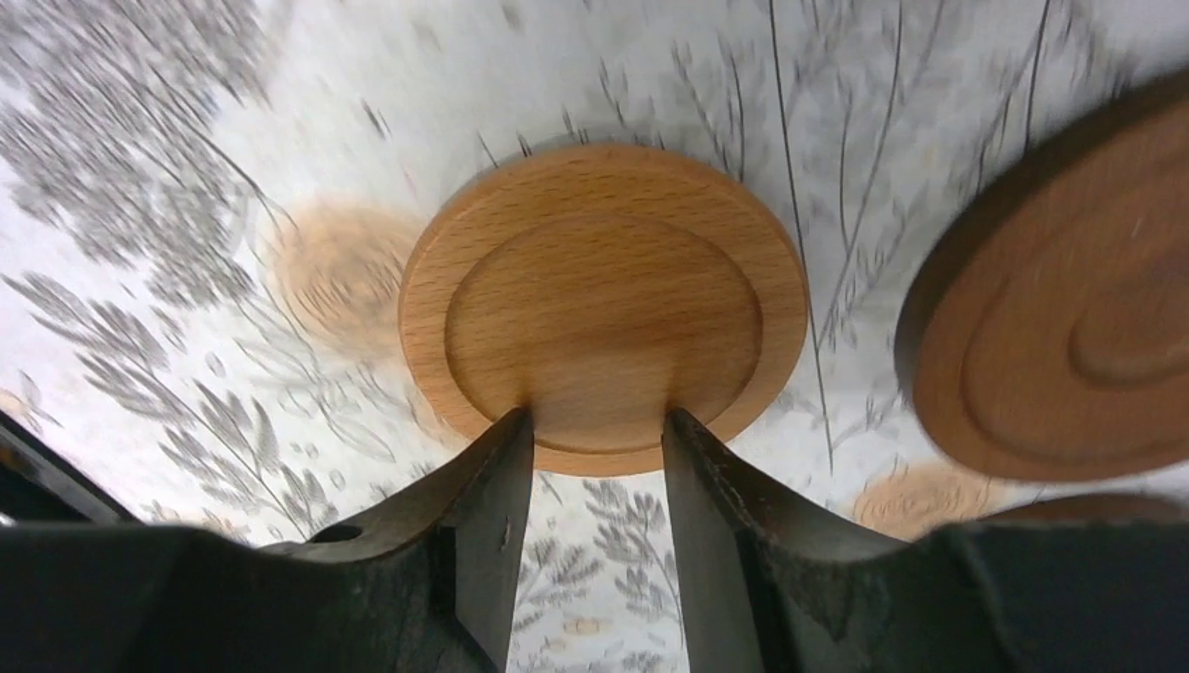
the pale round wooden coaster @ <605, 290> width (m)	0.087
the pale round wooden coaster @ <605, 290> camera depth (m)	0.128
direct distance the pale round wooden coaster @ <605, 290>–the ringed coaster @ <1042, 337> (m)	0.098
